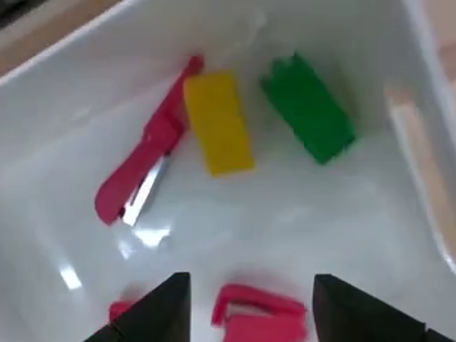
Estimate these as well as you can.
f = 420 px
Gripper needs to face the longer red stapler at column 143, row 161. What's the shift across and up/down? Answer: Go 3.9 cm left and 2.4 cm up.
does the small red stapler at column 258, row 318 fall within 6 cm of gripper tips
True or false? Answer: false
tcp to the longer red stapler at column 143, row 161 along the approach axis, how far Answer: Estimated 7.0 cm.
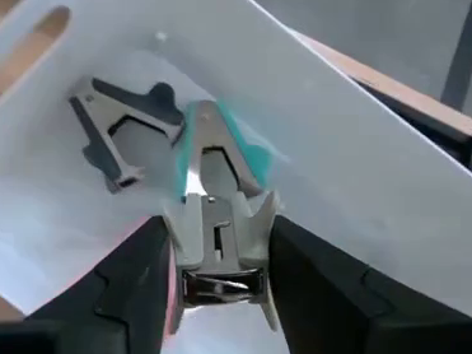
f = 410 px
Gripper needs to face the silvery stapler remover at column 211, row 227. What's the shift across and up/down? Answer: Go 0.3 cm left and 0.3 cm up.
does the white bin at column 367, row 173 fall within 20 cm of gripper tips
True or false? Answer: true
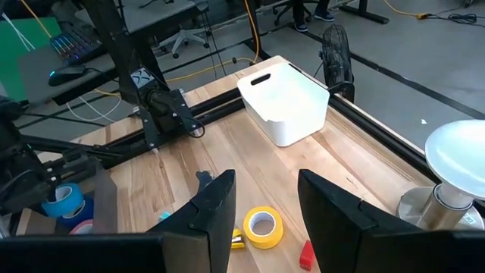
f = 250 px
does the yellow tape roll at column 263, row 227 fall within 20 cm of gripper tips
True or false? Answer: false
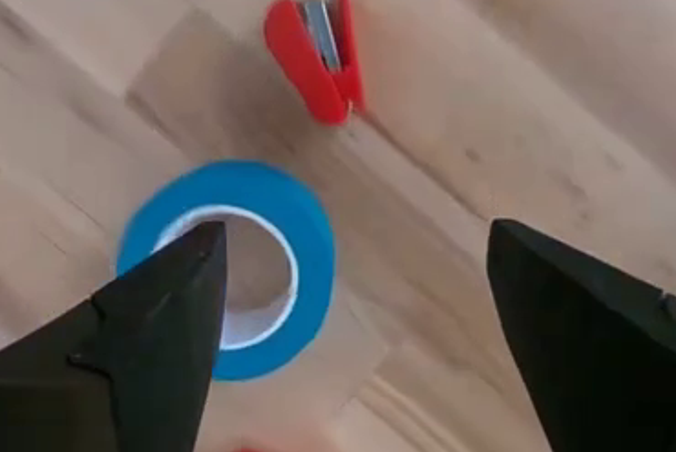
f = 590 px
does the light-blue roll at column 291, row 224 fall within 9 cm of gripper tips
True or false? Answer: true
